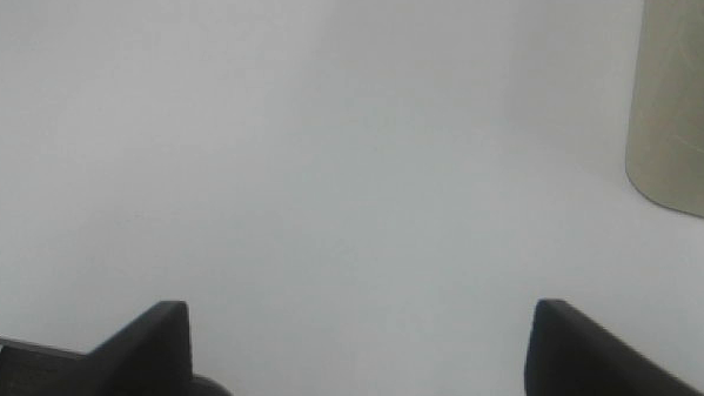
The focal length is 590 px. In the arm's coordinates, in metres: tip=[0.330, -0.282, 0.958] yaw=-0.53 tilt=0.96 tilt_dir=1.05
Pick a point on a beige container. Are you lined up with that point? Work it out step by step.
Beige container: at (689, 69)
Where the gripper would land, going straight down: below the picture
Offset right in the picture ≈ 0.179 m
Offset up in the picture ≈ 0.187 m
Picture right, in the arm's axes = (cos(yaw), sin(yaw)) = (cos(-0.53), sin(-0.53)) = (0.863, -0.506)
Picture up, in the arm's axes = (-sin(yaw), cos(yaw)) = (0.506, 0.863)
Move = offset right × picture right + offset up × picture up = 0.179 × (0.863, -0.506) + 0.187 × (0.506, 0.863) = (0.249, 0.071) m
Goal = tip + move = (0.330, -0.282) + (0.249, 0.071) = (0.579, -0.211) m
Length of the move = √(0.249² + 0.071²) = 0.259 m
Lined up (within 0.02 m)? 0.259 ≥ 0.02, so no
